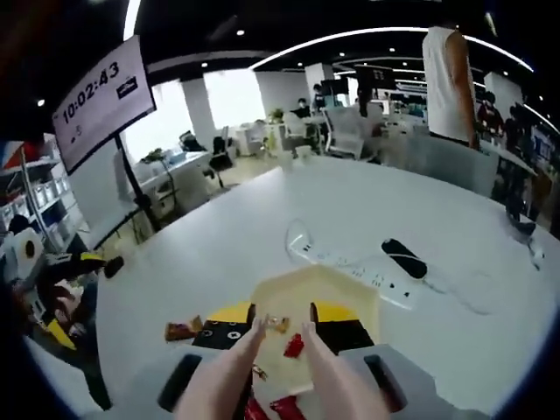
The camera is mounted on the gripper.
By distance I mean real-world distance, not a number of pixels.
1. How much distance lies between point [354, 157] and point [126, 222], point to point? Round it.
My estimate is 2.0 meters.
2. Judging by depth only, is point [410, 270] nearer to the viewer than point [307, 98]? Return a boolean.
true
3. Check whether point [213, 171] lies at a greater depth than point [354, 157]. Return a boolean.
true
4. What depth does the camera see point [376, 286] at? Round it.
Depth: 0.3 meters.
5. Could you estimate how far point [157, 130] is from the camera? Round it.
Close to 3.3 meters.
